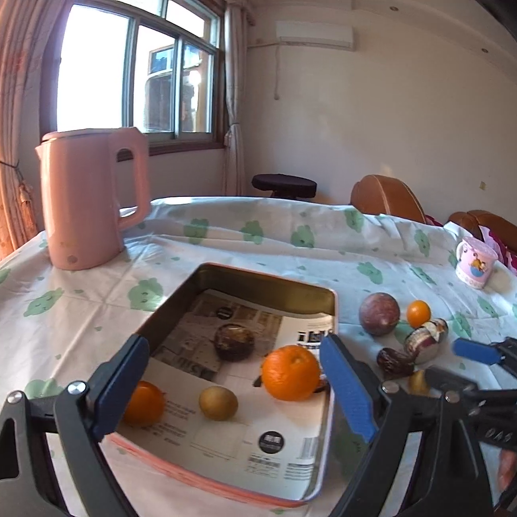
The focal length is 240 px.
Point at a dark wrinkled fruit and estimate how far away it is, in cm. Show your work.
Location: (234, 341)
Opposite edges: (213, 339), (254, 347)
Size in the image = sqrt((254 - 213)^2 + (347 - 339)^2) = 42 px
Real size: about 3.6 cm
Depth = focal length * real size / size in the image = 240 * 3.6 / 42 = 20.6 cm
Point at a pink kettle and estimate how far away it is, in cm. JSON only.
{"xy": [91, 198], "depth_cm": 30.2}
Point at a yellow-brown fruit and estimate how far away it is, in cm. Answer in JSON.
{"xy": [218, 402], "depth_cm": 14.7}
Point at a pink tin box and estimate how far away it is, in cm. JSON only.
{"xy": [279, 457], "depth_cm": 12.9}
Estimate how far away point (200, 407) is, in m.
0.15
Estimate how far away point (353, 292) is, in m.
0.30
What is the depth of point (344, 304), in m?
0.28
